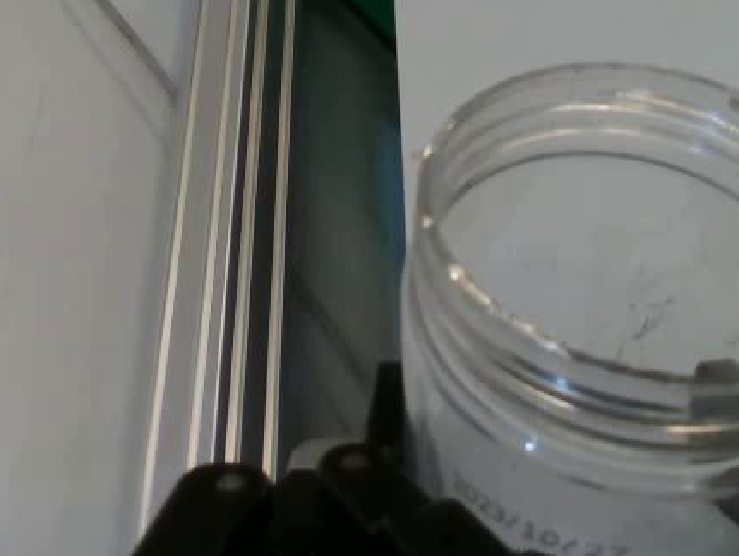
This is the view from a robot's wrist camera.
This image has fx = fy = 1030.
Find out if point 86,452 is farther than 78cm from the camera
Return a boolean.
false

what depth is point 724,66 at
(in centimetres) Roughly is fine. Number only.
43

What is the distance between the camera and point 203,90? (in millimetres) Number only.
686

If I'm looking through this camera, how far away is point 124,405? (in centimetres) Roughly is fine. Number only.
60

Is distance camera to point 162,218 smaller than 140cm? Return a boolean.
true

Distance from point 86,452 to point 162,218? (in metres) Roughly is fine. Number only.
0.17

